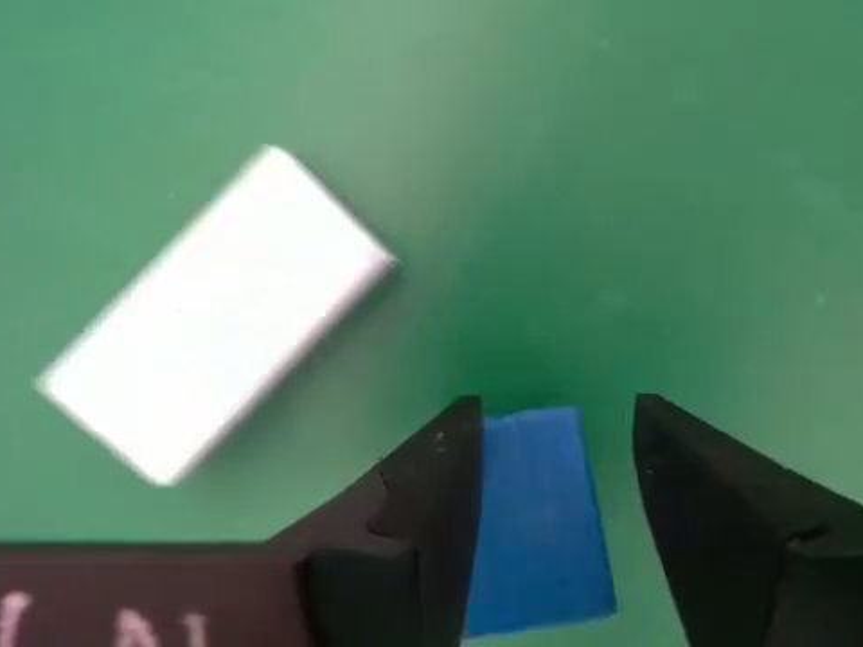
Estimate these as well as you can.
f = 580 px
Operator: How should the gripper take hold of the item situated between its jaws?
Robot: It should close its jaws gently on opposite sides of the item and confirm a firm grip before lifting.
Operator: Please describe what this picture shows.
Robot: The picture shows a green surface with a white rectangular block lying at an angle, a blue block between two dark gripper jaws, and part of a dark brown object with light markings at the lower left.
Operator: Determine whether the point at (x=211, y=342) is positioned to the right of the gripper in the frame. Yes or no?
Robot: no
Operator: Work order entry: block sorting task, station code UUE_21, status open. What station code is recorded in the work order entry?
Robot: The recorded station code is UUE_21.
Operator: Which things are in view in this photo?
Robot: In view are a white rectangular block, a blue block, two dark gripper jaws, a dark brown item with pale markings, and a green surface.
